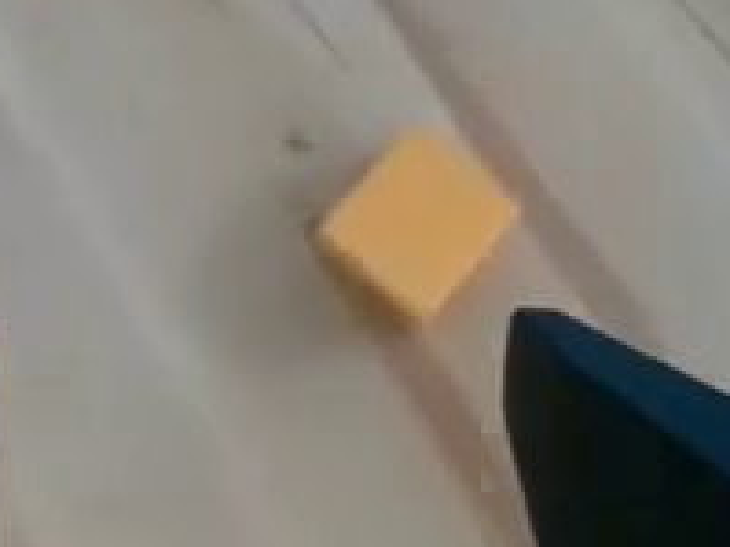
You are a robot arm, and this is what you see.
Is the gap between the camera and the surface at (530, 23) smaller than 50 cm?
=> yes
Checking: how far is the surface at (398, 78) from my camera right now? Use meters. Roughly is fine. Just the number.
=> 0.28
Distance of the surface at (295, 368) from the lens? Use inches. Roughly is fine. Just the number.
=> 11
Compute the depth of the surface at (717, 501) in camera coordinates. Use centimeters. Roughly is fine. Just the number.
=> 8
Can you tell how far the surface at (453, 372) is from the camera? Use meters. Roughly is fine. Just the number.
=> 0.28
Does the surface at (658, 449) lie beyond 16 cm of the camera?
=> no
